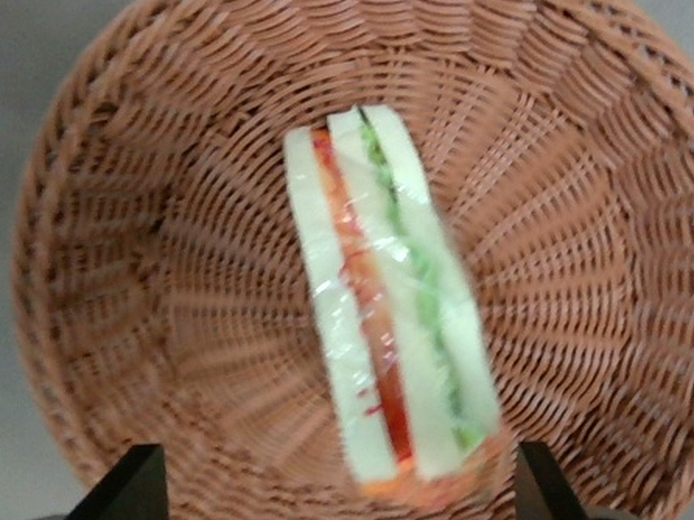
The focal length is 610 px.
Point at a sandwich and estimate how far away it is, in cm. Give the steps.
Position in the image: (389, 305)
Opposite edges: (316, 324), (470, 290)
Size in the image = √((470 − 316)² + (324 − 290)²) = 158 px
True size ≈ 5.0 cm
Distance from the camera = focal length × true size ÷ size in the image = 610 × 5.0 ÷ 158 = 19.3 cm
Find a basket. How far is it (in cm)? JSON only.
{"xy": [615, 182], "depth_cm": 25.6}
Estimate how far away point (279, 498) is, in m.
0.291
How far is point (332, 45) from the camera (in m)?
0.246
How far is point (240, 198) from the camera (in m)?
0.265
